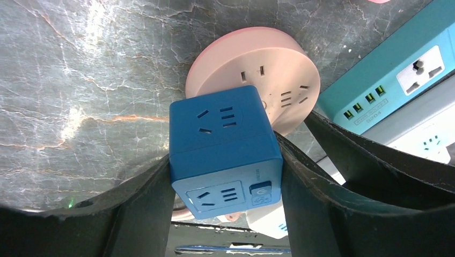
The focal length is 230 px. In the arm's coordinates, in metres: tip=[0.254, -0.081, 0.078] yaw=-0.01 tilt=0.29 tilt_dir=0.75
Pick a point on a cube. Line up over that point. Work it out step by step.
Cube: at (222, 150)
Going straight down, the gripper lands at: (228, 158)
Error right in the picture ≈ -0.006 m
Error up in the picture ≈ 0.023 m
Picture right, in the arm's axes = (cos(yaw), sin(yaw)) = (cos(-0.01), sin(-0.01)) = (1.000, -0.010)
Picture up, in the arm's axes = (-sin(yaw), cos(yaw)) = (0.010, 1.000)
Move = error right × picture right + error up × picture up = -0.006 × (1.000, -0.010) + 0.023 × (0.010, 1.000) = (-0.006, 0.023) m
New position = tip + move = (0.254, -0.081) + (-0.006, 0.023) = (0.248, -0.058) m
Length of the move = √((-0.006)² + 0.023²) = 0.024 m
Lined up before the move (within 0.02 m)? 0.024 ≥ 0.02, so no
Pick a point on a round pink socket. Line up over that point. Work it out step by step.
Round pink socket: at (268, 69)
Going straight down, the gripper lands at: (228, 158)
Error right in the picture ≈ 0.033 m
Error up in the picture ≈ 0.043 m
Picture right, in the arm's axes = (cos(yaw), sin(yaw)) = (cos(-0.01), sin(-0.01)) = (1.000, -0.010)
Picture up, in the arm's axes = (-sin(yaw), cos(yaw)) = (0.010, 1.000)
Move = error right × picture right + error up × picture up = 0.033 × (1.000, -0.010) + 0.043 × (0.010, 1.000) = (0.033, 0.043) m
New position = tip + move = (0.254, -0.081) + (0.033, 0.043) = (0.287, -0.038) m
Length of the move = √(0.033² + 0.043²) = 0.054 m
Lined up before the move (within 0.02 m)? 0.054 ≥ 0.02, so no
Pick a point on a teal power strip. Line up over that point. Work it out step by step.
Teal power strip: at (397, 80)
Going straight down, the gripper lands at: (228, 158)
Error right in the picture ≈ 0.150 m
Error up in the picture ≈ 0.019 m
Picture right, in the arm's axes = (cos(yaw), sin(yaw)) = (cos(-0.01), sin(-0.01)) = (1.000, -0.010)
Picture up, in the arm's axes = (-sin(yaw), cos(yaw)) = (0.010, 1.000)
Move = error right × picture right + error up × picture up = 0.150 × (1.000, -0.010) + 0.019 × (0.010, 1.000) = (0.150, 0.017) m
New position = tip + move = (0.254, -0.081) + (0.150, 0.017) = (0.404, -0.064) m
Length of the move = √(0.150² + 0.017²) = 0.151 m
Lined up before the move (within 0.02 m)? 0.151 ≥ 0.02, so no
